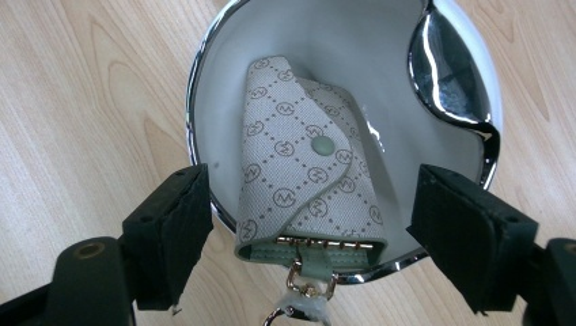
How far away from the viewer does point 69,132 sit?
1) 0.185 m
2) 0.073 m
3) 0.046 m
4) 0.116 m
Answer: 1
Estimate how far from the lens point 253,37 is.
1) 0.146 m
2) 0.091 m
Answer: 1
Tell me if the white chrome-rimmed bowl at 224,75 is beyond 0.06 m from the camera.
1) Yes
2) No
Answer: 1
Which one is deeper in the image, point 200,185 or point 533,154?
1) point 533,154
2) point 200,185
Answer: 1
